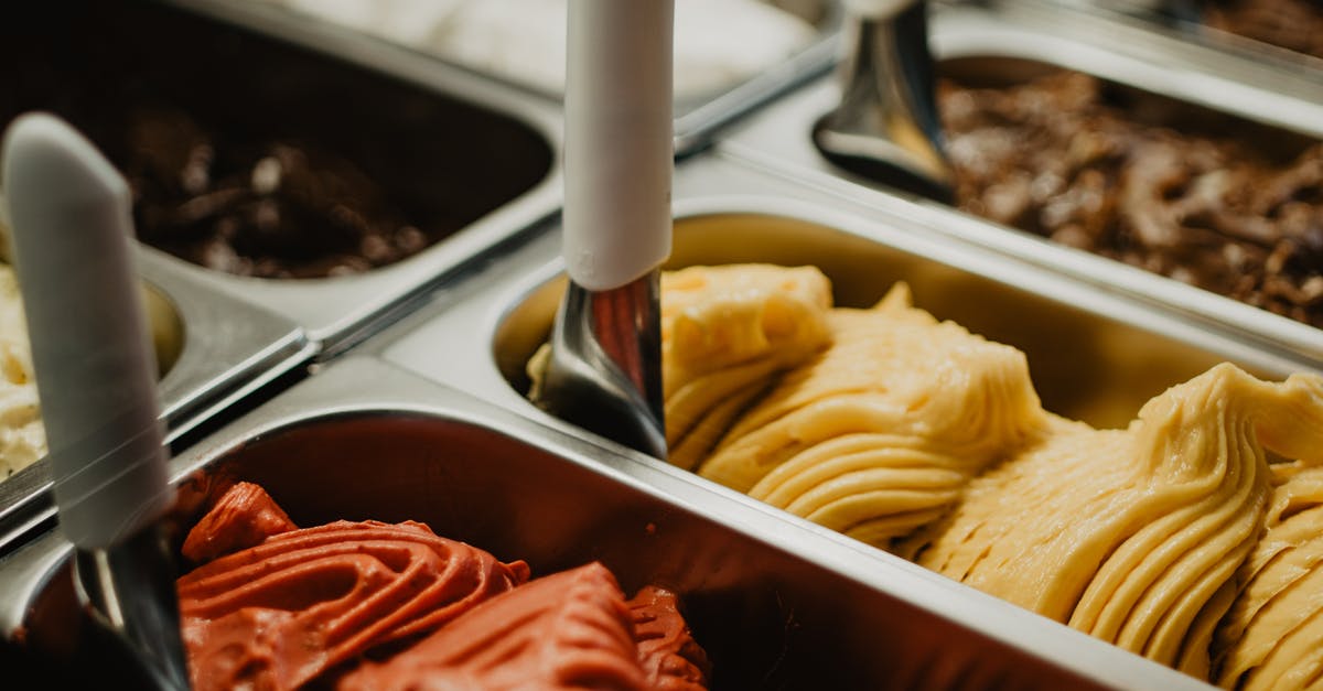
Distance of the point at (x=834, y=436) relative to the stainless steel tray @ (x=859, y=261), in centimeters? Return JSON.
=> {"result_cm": 9.4}
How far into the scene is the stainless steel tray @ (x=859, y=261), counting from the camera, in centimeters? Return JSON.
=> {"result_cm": 49.6}
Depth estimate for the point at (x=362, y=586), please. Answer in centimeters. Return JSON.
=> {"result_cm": 35.4}
